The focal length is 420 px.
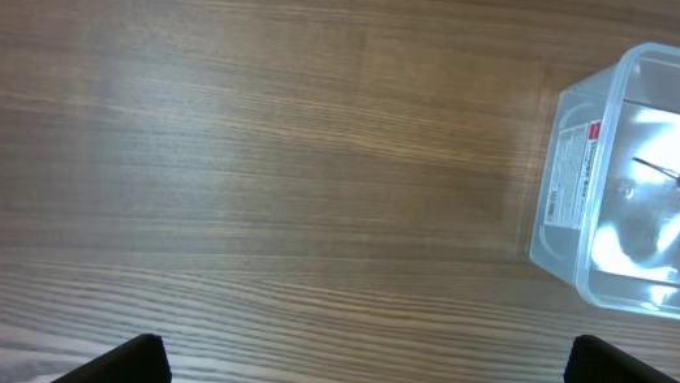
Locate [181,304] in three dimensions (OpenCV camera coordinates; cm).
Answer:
(-13.4, 9.6, 36.7)

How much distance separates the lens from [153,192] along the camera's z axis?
1.190 feet

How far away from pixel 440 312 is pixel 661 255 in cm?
22.2

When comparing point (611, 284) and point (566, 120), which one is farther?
point (611, 284)

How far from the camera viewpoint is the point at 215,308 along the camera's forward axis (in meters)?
0.37

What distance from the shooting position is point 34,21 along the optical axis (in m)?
0.36

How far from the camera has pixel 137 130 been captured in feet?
1.18

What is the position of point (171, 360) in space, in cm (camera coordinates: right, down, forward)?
(-14.4, 14.5, 36.8)

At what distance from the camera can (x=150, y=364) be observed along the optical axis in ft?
0.30

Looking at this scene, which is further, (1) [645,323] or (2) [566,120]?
(1) [645,323]

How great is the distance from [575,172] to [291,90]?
238 mm

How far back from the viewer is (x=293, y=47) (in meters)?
0.36

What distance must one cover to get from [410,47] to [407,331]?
0.25m

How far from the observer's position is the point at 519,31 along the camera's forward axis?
1.206ft

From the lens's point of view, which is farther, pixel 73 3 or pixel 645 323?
pixel 645 323

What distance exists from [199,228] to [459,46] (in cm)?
27.2

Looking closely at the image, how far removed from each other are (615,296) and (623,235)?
2.32 inches

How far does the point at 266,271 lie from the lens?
0.37 meters

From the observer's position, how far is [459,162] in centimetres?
37.0

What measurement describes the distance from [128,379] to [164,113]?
31.3 centimetres

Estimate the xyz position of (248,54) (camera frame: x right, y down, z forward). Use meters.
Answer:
(-0.076, -0.114, 0.361)
